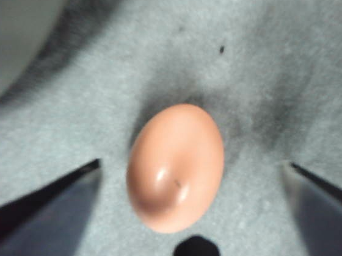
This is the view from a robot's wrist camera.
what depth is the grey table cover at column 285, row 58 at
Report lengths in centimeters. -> around 14.4 cm
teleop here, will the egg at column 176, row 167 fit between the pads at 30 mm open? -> no
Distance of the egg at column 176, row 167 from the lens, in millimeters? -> around 115 mm
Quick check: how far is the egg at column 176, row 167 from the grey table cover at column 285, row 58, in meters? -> around 0.081 m
